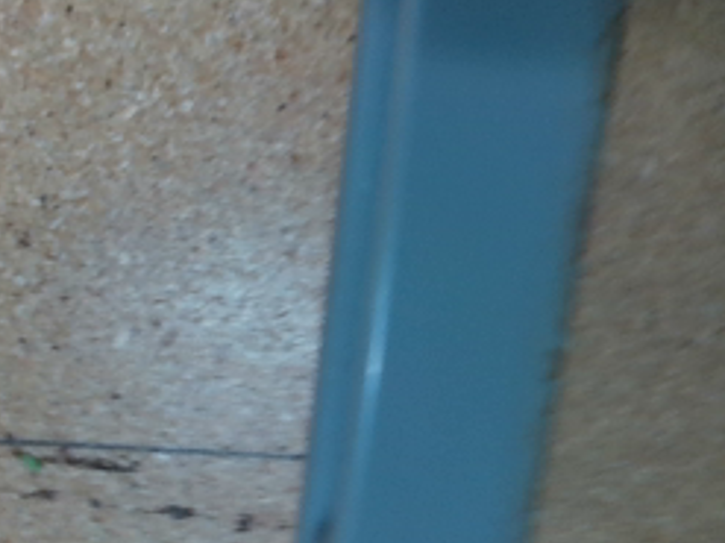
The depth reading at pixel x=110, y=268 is 162mm.
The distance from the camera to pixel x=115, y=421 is 166mm.
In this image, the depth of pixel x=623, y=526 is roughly 170mm.
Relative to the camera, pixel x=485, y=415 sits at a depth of 104mm.
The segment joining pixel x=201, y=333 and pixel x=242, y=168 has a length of 31mm.
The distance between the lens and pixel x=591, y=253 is 162mm.
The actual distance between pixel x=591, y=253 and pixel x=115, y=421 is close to 92mm.
